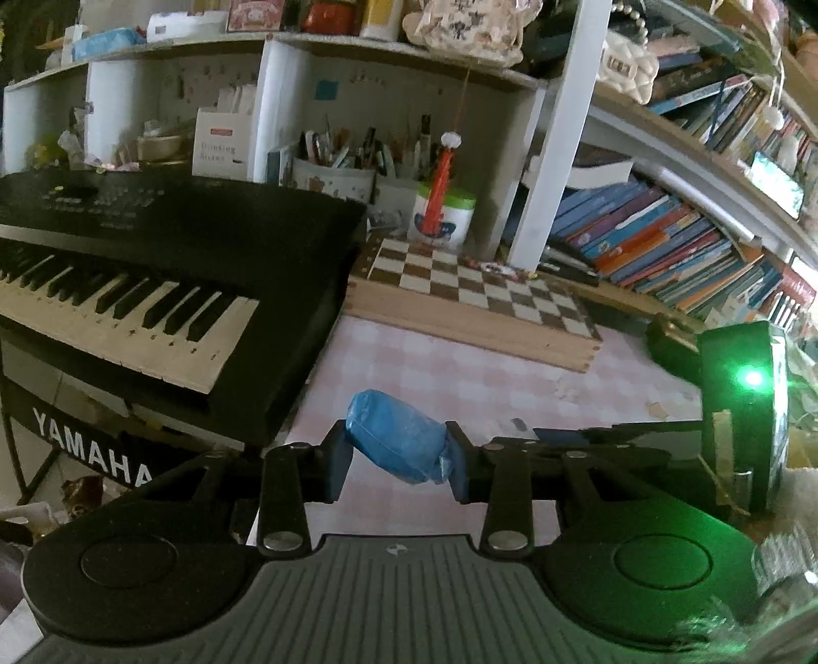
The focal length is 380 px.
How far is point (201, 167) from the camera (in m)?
0.55
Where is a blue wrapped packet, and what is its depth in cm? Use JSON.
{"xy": [396, 442], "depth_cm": 13.2}
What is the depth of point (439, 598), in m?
0.05
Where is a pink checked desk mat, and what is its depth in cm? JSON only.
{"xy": [460, 378], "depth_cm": 35.5}
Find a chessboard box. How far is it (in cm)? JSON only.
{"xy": [476, 302], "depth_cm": 38.7}
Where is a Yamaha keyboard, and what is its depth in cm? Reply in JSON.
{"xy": [154, 286], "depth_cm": 34.0}
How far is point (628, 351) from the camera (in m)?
0.48
